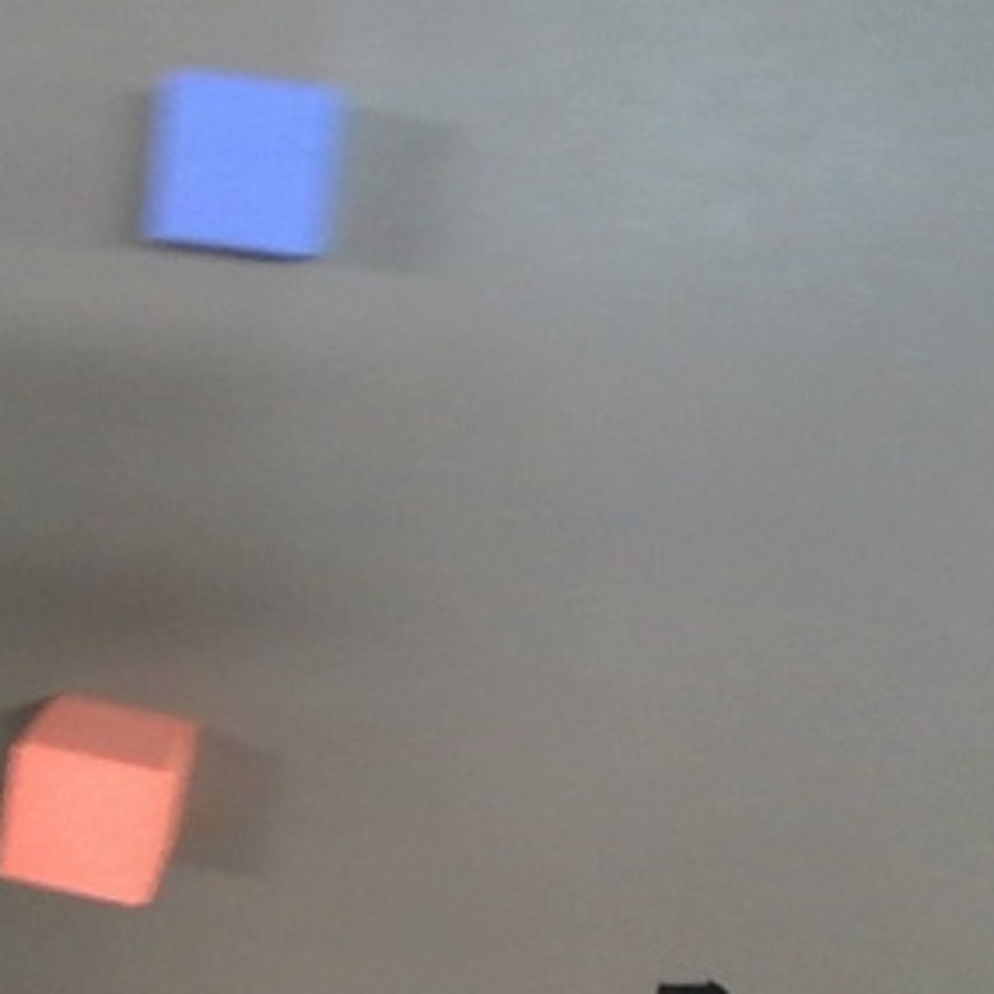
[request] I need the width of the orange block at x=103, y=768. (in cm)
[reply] 7.1 cm
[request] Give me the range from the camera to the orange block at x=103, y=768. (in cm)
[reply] 54.1 cm
